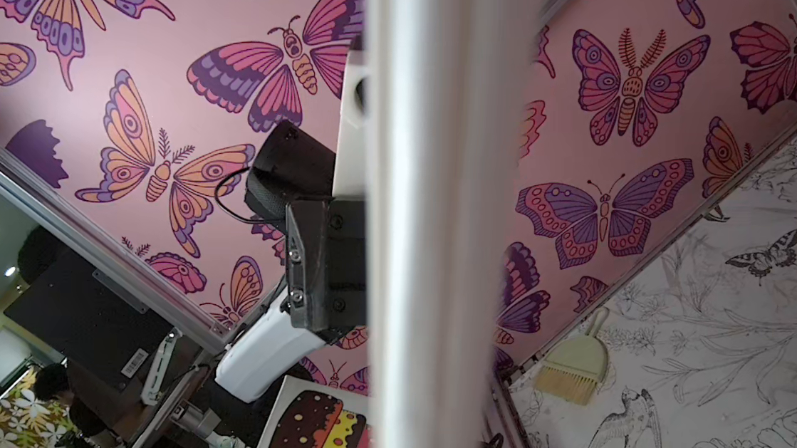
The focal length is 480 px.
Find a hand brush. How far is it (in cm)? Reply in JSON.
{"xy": [577, 360], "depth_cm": 75.2}
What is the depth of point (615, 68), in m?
0.736
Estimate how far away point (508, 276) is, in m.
0.848
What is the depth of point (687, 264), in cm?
70.7
